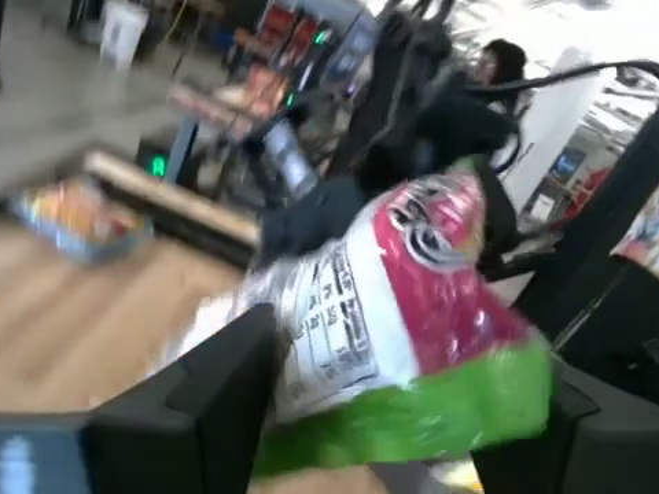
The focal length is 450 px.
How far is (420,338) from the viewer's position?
0.080 m

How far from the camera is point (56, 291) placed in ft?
1.530

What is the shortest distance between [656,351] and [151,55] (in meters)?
5.824

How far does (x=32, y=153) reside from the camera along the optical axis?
2522 millimetres

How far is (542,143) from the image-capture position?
4584 mm

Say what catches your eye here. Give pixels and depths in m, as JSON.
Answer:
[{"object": "packet", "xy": [409, 330], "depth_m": 0.081}]

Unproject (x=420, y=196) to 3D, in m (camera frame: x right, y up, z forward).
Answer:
(0.019, 0.010, 0.093)

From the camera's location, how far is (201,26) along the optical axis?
5.246 meters

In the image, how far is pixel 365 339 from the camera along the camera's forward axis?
84 mm

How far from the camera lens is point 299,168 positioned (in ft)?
0.790

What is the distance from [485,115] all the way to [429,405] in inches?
9.61

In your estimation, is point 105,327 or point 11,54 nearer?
point 105,327

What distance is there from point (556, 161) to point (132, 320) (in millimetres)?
5088

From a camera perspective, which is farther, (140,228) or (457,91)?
(140,228)

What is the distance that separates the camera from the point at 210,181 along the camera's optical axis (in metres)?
2.375

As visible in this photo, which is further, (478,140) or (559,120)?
(559,120)

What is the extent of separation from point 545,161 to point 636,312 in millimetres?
2372

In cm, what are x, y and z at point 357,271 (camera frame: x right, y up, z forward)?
(0.6, -0.5, 8.9)
